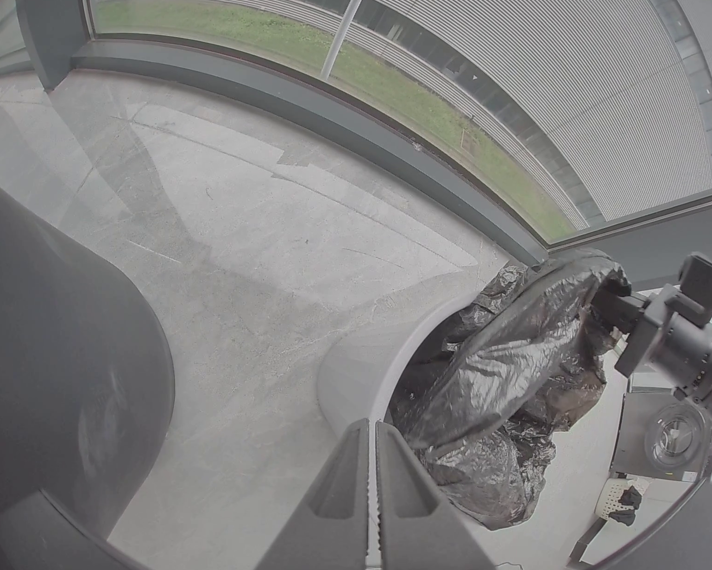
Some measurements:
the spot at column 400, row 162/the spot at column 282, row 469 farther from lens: spot at column 400, row 162
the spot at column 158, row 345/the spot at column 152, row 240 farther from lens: spot at column 152, row 240
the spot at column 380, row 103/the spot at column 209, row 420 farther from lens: spot at column 380, row 103
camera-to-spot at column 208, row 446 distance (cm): 26.7
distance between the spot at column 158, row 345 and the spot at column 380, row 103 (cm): 52.3
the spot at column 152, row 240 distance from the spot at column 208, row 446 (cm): 30.1
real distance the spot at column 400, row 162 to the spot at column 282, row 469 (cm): 55.9
